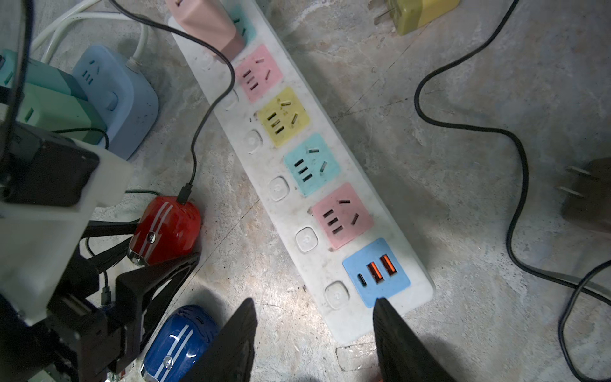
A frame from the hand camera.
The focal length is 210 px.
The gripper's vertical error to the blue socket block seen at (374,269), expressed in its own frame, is 2.6 cm down.
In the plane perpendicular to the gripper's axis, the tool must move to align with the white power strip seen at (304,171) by 0.6 cm left and 2.5 cm up.
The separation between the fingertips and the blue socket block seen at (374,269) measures 6.9 cm.
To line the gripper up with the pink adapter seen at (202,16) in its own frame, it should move 7.5 cm left and 12.1 cm up.
